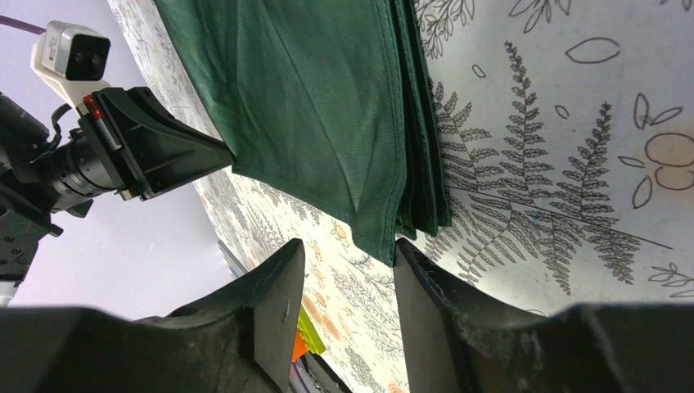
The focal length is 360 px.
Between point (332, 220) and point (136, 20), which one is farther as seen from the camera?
point (136, 20)

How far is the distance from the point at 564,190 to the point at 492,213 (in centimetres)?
2.8

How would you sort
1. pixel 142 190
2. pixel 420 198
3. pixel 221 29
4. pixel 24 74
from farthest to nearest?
1. pixel 24 74
2. pixel 142 190
3. pixel 221 29
4. pixel 420 198

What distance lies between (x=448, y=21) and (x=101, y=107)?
0.999ft

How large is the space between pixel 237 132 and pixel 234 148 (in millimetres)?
20

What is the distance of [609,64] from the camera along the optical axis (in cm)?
7.6

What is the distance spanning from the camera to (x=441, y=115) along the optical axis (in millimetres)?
120

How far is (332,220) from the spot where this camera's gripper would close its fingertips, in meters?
0.09

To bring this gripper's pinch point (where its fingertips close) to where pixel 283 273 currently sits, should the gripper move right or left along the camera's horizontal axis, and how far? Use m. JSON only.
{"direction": "left", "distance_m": 0.018}

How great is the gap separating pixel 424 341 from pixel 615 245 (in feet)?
0.20

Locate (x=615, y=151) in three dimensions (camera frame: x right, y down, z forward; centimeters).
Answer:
(6.3, -1.2, 8.3)

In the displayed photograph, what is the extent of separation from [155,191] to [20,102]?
1.552 feet

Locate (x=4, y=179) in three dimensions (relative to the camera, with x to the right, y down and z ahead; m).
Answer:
(-0.303, -0.018, 0.307)

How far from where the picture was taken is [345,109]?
156 mm

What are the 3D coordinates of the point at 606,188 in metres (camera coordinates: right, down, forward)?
(0.065, -0.003, 0.088)

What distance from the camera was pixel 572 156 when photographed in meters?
0.09

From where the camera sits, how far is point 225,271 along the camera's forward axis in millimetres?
897

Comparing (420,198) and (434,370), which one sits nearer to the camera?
(434,370)

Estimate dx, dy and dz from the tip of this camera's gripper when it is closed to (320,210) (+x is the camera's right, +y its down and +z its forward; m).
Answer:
(-0.018, -0.012, 0.074)

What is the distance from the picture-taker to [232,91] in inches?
10.28

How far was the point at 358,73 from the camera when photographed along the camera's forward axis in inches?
5.51

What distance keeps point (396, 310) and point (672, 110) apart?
176mm

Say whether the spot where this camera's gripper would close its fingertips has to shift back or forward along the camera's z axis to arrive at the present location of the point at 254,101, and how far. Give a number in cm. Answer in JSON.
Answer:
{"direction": "forward", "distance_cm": 8.4}

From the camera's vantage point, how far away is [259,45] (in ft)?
0.64

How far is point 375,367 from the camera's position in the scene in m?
0.31

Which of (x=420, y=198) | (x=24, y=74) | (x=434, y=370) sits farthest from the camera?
(x=24, y=74)

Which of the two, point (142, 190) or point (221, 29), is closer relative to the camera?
point (221, 29)
